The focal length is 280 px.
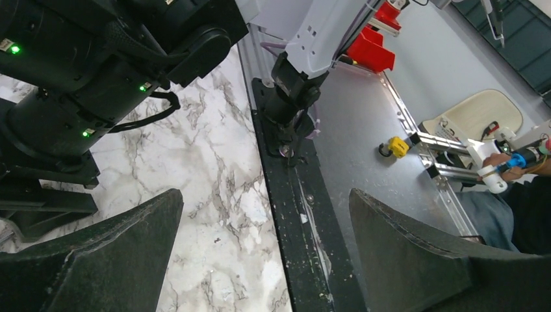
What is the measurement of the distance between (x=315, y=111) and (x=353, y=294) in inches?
15.23

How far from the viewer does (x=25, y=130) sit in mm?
207

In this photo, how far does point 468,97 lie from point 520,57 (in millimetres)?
362

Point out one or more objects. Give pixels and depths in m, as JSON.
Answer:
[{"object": "cream seat", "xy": [484, 114], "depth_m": 1.943}]

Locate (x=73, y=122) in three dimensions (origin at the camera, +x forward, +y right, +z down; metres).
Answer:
(0.210, -0.155, -0.028)

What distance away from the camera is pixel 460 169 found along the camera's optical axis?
80.3 centimetres

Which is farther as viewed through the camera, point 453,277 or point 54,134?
point 54,134

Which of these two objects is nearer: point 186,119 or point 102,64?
point 102,64

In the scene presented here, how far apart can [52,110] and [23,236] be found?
0.152 m

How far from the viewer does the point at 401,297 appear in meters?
0.087

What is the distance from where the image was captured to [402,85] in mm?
2606

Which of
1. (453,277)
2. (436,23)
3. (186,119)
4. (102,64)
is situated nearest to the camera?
(453,277)

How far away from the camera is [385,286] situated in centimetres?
10.0

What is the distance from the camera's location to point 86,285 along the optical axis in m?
0.073

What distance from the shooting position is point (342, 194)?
0.544m

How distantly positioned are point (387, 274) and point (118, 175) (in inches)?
14.04

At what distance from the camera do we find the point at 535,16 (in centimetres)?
177.4

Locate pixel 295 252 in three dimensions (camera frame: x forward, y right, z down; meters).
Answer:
(0.425, 0.027, 0.141)
